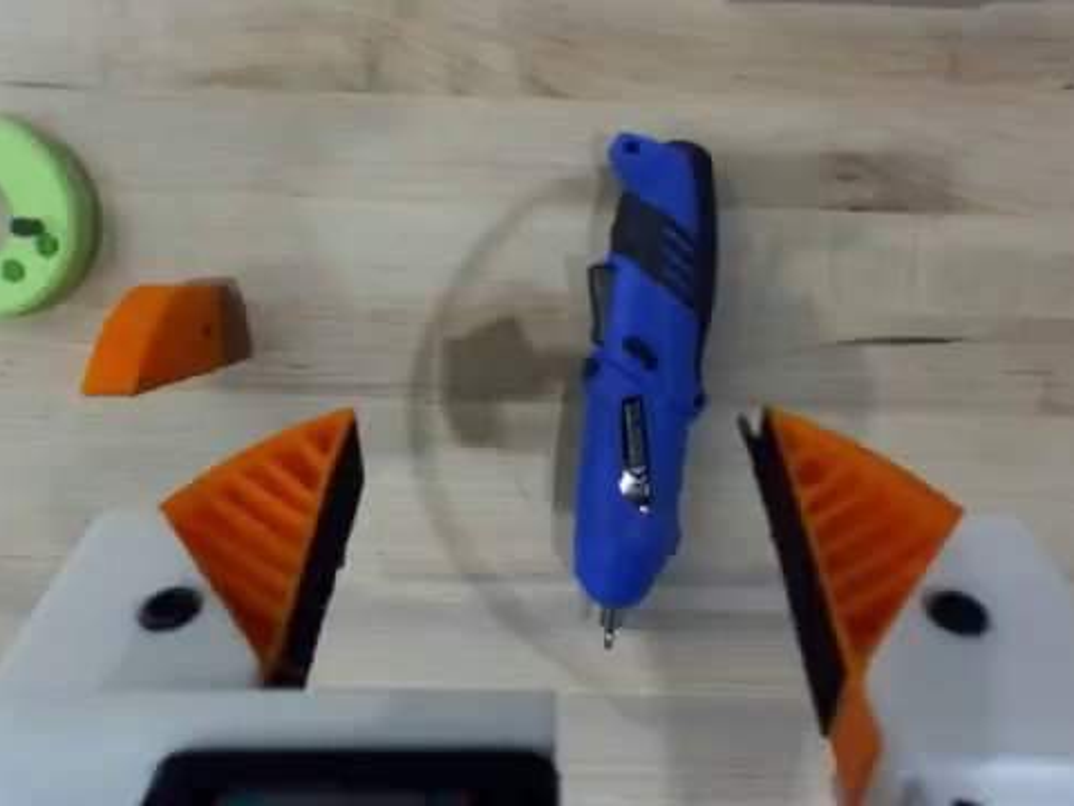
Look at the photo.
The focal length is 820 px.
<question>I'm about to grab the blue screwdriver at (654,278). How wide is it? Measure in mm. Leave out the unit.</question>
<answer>51</answer>
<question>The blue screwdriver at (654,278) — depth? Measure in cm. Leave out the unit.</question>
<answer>34</answer>
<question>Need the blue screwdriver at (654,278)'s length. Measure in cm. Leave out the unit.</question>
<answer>20</answer>
